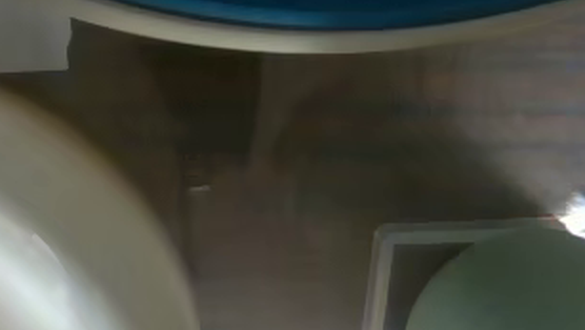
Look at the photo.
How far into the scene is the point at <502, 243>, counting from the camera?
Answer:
~163mm.
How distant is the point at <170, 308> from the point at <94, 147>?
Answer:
~47mm.
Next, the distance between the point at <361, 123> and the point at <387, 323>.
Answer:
~60mm.
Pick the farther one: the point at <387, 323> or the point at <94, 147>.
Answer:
The point at <387, 323>.
